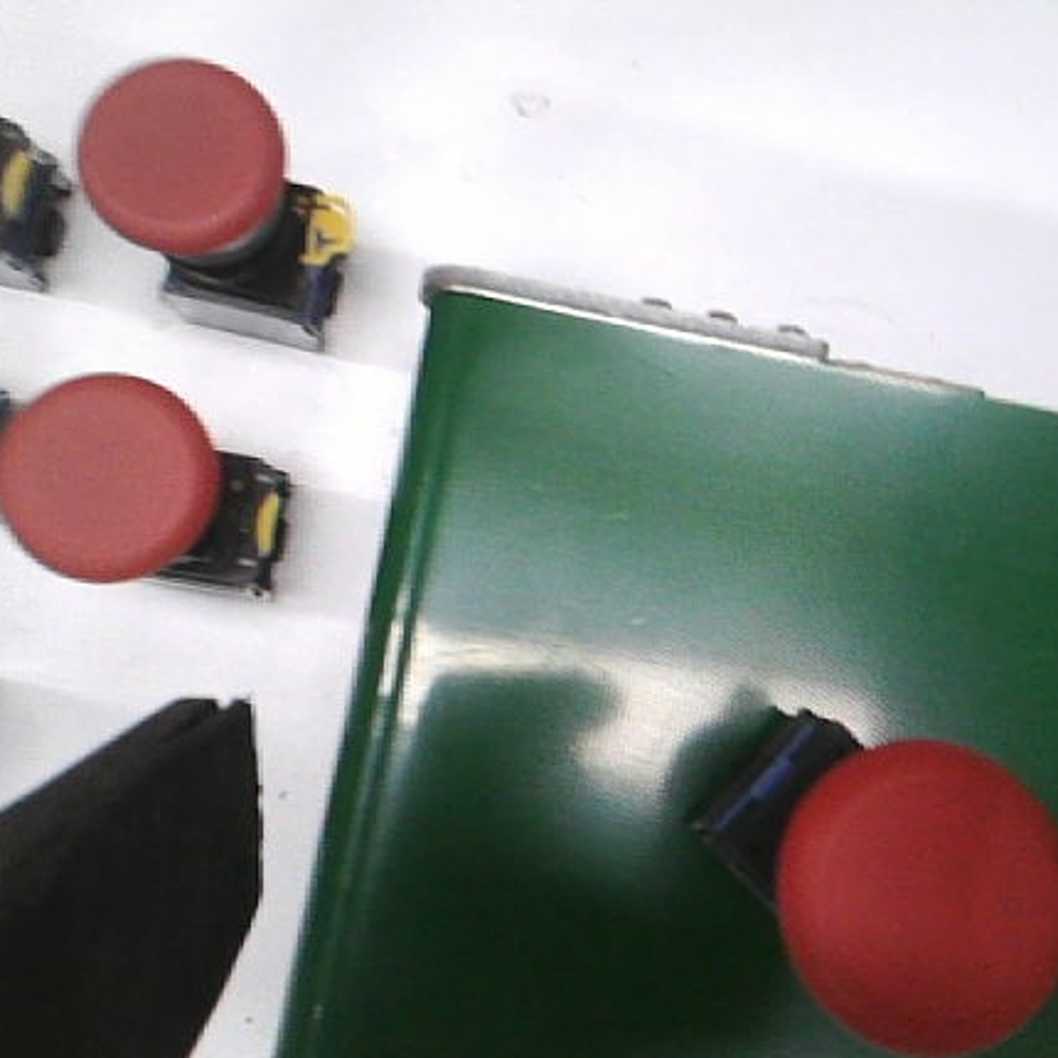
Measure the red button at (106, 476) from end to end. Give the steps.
Physical size ≈ 3.8 cm
Edges: (54, 390), (162, 570)
Size in pixels = √((162 − 54)² + (570 − 390)²) = 210 px
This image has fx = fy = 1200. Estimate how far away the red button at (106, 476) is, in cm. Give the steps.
Distance from the camera = focal length × physical size / size in pixels = 1200 × 3.8 / 210 = 21.7 cm
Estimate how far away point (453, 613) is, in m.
0.226
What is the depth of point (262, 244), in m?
0.255
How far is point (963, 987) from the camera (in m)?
0.151
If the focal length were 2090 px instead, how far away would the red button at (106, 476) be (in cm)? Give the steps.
Distance from the camera = focal length × physical size / size in pixels = 2090 × 3.8 / 210 = 37.8 cm
